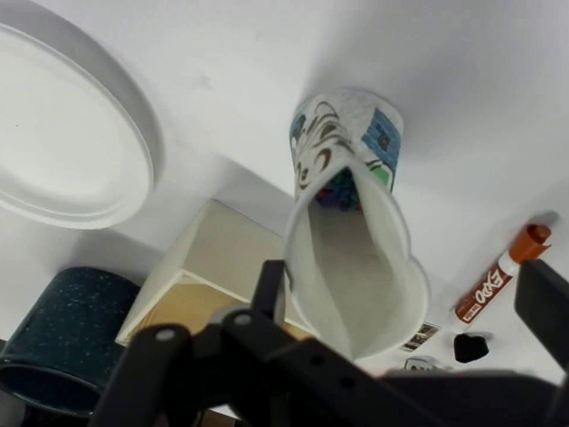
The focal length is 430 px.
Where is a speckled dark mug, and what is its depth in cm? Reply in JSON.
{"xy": [53, 365], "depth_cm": 31.7}
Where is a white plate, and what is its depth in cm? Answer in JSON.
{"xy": [42, 146], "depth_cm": 29.1}
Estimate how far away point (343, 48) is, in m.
0.218
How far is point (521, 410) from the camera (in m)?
0.085
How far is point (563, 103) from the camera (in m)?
0.223
